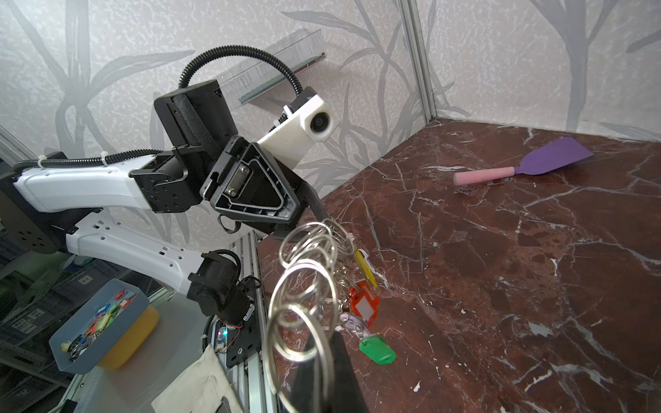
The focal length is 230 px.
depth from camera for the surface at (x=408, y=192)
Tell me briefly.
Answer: About 564 mm.
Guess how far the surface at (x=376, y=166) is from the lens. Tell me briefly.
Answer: Roughly 723 mm.
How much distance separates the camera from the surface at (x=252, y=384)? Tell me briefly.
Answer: About 390 mm from the camera.
